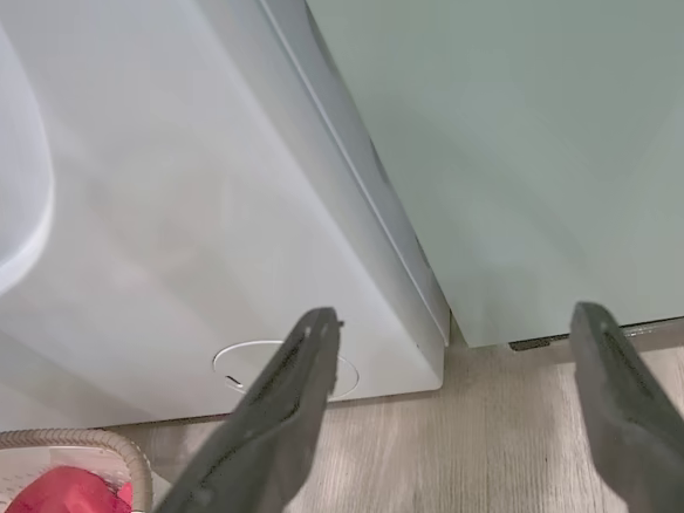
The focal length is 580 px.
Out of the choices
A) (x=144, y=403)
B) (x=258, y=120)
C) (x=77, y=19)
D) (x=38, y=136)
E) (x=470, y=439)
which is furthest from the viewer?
(x=144, y=403)

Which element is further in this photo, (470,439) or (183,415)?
(183,415)

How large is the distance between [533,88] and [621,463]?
0.642 ft

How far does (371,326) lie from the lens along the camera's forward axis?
40.4 centimetres

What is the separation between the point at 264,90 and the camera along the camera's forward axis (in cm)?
25.6

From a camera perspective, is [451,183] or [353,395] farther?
[353,395]

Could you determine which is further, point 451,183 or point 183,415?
point 183,415

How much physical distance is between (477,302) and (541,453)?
15.8cm

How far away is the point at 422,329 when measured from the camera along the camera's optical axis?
43.0cm

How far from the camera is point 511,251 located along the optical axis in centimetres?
32.5

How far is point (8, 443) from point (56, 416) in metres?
0.12

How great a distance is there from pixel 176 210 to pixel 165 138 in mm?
51

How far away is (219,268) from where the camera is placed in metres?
0.36

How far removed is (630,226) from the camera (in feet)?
0.98

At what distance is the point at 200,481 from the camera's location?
73 mm

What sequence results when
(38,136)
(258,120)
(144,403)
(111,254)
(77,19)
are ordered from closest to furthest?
(77,19)
(258,120)
(38,136)
(111,254)
(144,403)

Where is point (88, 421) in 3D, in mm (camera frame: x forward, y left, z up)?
(593, 234, -154)

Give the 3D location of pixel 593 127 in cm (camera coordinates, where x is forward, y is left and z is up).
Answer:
(24.8, -11.5, 5.9)

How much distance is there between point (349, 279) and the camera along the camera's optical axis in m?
0.36

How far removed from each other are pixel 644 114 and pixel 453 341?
1.071ft

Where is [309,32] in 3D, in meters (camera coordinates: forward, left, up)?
(0.253, 0.014, 0.098)

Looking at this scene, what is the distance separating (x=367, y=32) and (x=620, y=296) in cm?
24.3

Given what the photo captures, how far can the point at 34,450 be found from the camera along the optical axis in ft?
1.53
